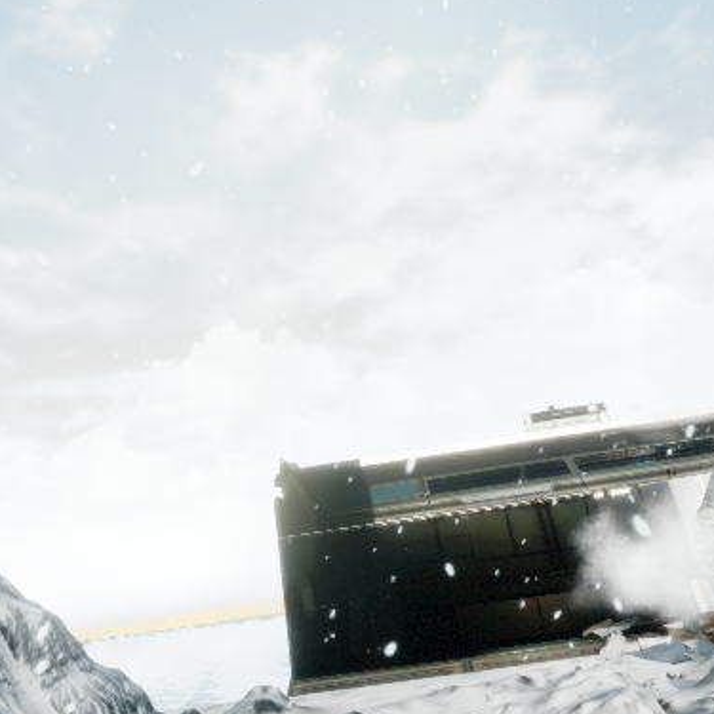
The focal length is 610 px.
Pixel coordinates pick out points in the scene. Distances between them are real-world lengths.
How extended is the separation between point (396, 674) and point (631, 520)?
20.2 ft

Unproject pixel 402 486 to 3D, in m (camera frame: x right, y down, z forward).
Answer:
(1.03, 3.09, 16.01)

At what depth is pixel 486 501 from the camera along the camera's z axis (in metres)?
15.3

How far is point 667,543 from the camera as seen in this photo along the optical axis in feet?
47.3

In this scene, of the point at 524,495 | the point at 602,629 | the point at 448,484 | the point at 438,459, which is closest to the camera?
the point at 602,629

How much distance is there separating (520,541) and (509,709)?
14.7ft

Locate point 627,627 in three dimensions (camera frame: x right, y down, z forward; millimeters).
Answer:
(5252, 5205, 13683)

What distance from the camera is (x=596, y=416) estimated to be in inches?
834

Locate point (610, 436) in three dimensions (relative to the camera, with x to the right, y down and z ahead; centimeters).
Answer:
(674, 200, 1780)

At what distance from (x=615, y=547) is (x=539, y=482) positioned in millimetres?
1950

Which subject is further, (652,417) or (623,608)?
(652,417)

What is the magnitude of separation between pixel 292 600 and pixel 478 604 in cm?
403

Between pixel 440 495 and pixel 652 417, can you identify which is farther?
pixel 652 417

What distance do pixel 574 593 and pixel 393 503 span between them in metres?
4.16

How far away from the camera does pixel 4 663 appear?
9.21 m

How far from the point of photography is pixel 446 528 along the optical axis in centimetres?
1475

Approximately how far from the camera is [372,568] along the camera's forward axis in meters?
14.6

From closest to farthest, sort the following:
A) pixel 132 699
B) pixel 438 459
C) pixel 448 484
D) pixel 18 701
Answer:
pixel 18 701
pixel 132 699
pixel 438 459
pixel 448 484

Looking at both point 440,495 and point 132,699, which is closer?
point 132,699

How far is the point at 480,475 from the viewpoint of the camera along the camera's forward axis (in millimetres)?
20421

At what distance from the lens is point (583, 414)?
2116 cm

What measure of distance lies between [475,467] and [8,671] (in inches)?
456

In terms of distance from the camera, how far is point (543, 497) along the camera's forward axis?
15086mm
